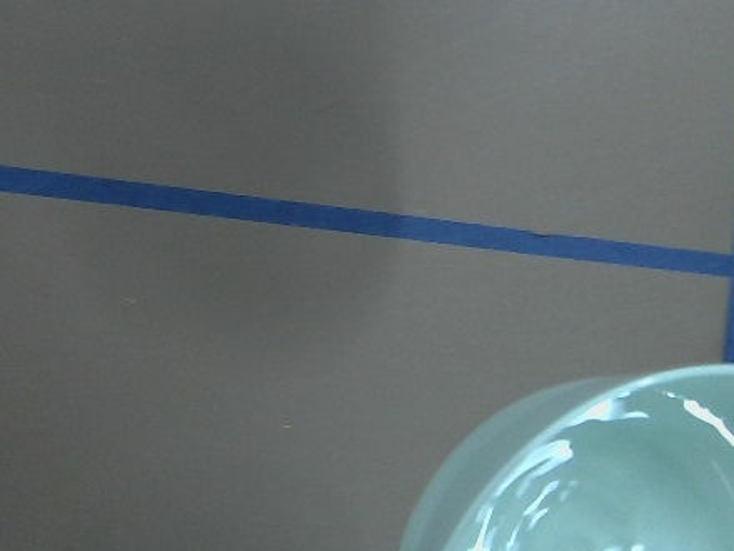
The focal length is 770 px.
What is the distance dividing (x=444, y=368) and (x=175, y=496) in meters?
0.123

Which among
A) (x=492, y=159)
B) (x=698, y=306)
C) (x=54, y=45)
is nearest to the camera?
(x=54, y=45)

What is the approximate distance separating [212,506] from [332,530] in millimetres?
51

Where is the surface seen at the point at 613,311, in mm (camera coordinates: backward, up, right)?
(-342, -16, 107)

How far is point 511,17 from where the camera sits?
1.059 feet

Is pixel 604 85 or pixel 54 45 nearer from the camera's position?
pixel 54 45

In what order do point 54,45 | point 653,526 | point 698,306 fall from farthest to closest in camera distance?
1. point 698,306
2. point 54,45
3. point 653,526

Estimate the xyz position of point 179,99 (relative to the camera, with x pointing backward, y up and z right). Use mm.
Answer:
(-304, 70, -75)

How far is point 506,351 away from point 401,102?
115 mm

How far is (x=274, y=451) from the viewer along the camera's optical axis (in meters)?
0.323

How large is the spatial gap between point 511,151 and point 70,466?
8.73 inches

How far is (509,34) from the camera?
0.323 m

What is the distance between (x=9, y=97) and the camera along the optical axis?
0.294m

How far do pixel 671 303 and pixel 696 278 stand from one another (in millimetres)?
16

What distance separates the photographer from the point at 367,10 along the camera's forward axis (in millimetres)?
313

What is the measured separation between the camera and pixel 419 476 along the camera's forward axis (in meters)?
0.335

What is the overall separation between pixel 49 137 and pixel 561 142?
0.210 meters

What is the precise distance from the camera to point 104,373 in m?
0.309

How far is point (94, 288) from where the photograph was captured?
0.305 m

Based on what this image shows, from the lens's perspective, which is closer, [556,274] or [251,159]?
[251,159]

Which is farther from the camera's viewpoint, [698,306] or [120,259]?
[698,306]

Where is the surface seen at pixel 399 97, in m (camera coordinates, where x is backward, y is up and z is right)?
(-0.318, 0.074, 0.013)

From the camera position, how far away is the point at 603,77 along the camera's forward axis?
0.332 meters
